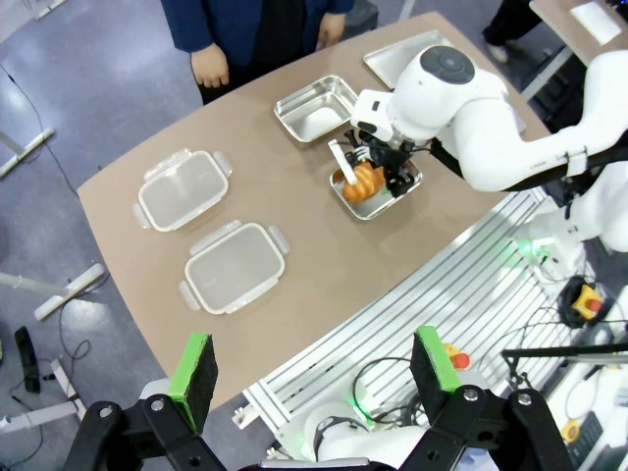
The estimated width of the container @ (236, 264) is 6.5 in.
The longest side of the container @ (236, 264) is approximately 9.4 in.
